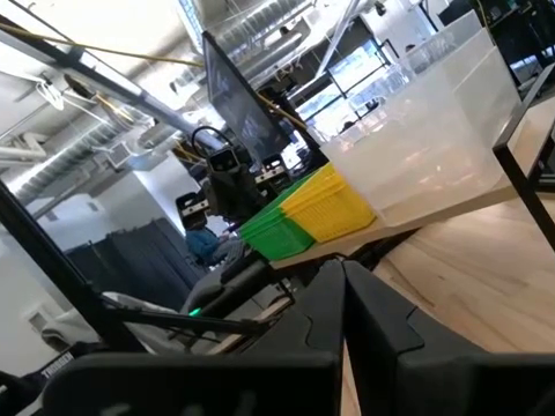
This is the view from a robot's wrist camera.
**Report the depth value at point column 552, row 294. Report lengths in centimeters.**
34.3

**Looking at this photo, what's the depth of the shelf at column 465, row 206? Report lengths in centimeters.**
30.4

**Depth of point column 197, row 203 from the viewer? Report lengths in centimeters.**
60.3

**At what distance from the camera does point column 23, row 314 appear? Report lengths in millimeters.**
4022

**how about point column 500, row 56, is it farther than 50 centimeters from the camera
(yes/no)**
No

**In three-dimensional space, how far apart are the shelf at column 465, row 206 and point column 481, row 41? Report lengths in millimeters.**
165

